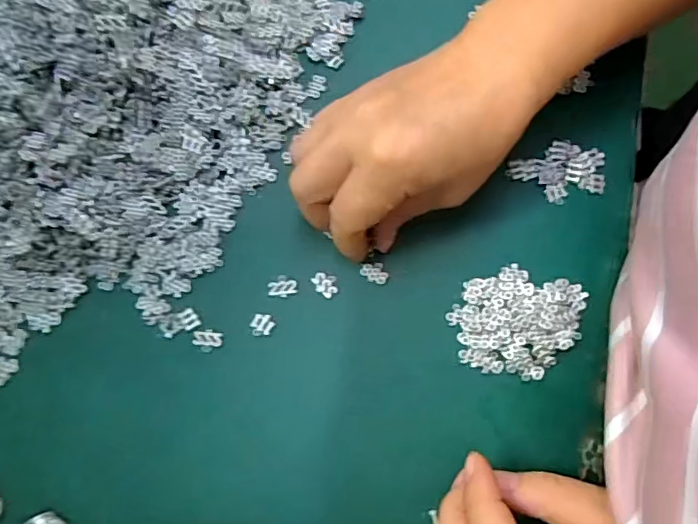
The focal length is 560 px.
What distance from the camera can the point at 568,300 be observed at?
0.291 metres

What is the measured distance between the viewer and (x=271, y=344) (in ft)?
0.978

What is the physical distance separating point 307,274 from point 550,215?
0.452 ft

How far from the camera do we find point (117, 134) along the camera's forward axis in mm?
306

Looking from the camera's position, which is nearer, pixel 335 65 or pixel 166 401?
pixel 166 401

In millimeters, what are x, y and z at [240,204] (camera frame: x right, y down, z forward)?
(-60, -32, 317)

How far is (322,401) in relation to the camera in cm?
29.0

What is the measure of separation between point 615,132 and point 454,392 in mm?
171

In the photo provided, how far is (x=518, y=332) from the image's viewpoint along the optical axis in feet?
0.940

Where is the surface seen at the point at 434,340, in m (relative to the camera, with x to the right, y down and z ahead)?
(0.046, 0.042, 0.294)

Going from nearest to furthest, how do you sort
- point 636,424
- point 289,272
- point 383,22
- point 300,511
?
point 636,424 → point 300,511 → point 289,272 → point 383,22

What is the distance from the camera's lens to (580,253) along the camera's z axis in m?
0.299

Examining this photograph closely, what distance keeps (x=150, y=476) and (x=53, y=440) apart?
0.055m

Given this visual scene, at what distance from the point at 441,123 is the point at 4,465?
0.903ft

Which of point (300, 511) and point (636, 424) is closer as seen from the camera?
point (636, 424)

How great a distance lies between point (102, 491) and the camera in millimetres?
287

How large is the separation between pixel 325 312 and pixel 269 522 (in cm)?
10.8

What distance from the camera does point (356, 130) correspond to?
248 millimetres

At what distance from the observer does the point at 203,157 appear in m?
0.317

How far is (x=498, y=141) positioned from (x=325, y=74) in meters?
0.129

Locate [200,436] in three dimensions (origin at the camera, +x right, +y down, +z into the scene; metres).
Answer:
(-0.076, 0.090, 0.290)

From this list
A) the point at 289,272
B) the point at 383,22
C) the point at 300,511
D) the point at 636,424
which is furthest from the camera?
the point at 383,22

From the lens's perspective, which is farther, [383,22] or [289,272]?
[383,22]
